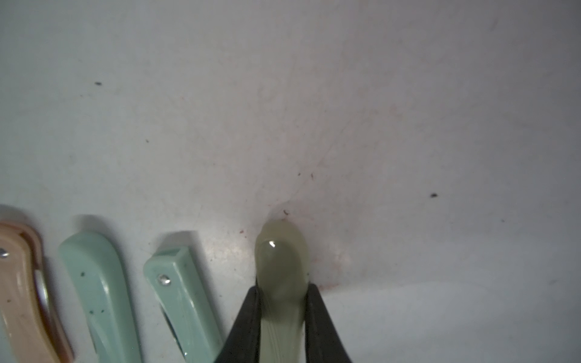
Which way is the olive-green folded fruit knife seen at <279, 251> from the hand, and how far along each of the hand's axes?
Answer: 2 mm to the left, 27 mm up, 0 mm back
